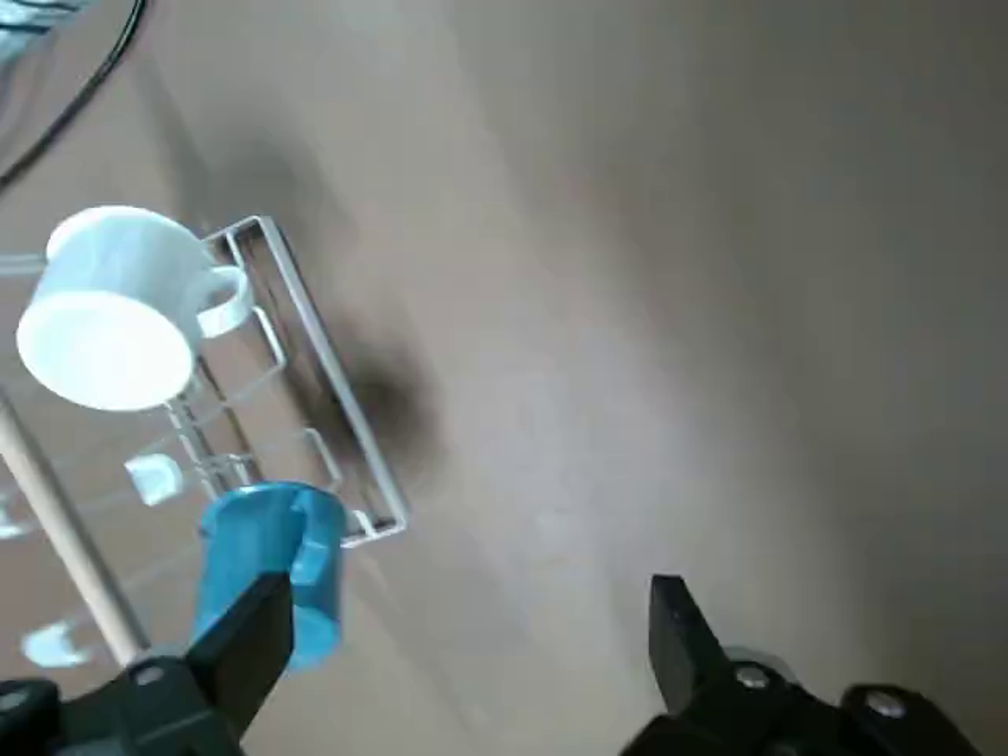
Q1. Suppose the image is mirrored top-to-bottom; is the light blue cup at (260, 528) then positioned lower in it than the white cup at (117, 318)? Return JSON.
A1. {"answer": "no"}

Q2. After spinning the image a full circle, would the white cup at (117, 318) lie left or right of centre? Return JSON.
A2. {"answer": "left"}

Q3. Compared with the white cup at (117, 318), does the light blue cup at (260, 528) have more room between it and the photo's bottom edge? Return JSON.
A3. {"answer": "no"}

